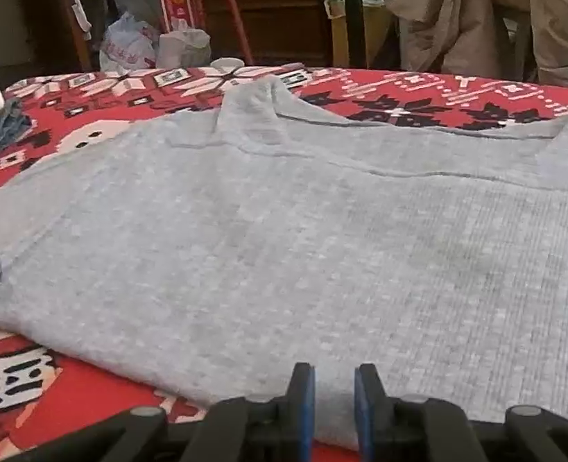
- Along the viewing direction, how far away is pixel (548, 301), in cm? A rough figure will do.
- 18 cm
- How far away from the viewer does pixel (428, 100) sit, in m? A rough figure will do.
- 0.37 m
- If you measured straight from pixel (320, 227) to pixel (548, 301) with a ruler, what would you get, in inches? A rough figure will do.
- 4 in
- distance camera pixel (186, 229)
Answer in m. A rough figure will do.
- 0.26 m
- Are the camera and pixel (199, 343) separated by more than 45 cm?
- No
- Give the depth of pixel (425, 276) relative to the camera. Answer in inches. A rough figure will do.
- 8 in
